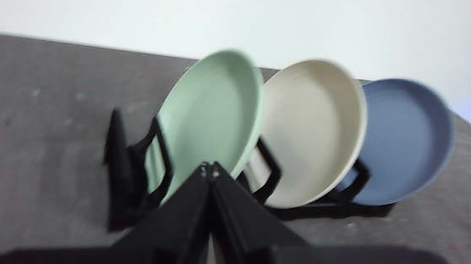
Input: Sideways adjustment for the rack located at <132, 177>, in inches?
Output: 3.7 inches to the left
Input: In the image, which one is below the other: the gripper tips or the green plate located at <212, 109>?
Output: the gripper tips
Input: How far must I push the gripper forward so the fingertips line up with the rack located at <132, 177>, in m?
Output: 0.287 meters
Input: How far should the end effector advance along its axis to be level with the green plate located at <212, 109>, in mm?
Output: 335 millimeters
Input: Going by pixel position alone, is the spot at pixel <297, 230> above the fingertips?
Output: no
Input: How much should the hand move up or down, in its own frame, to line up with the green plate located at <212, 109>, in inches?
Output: 4.3 inches down
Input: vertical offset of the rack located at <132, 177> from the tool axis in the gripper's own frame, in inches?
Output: 6.9 inches down
